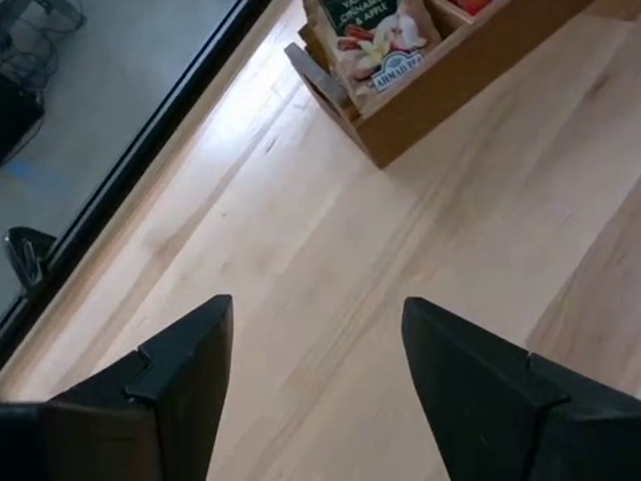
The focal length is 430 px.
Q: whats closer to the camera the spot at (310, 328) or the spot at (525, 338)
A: The spot at (525, 338).
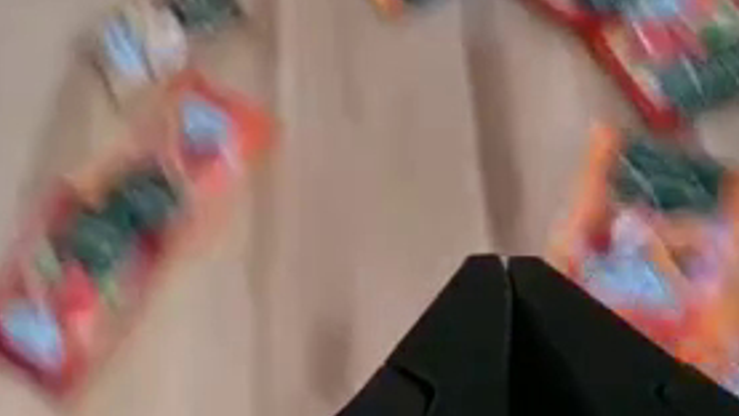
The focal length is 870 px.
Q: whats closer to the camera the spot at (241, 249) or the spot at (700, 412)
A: The spot at (700, 412).
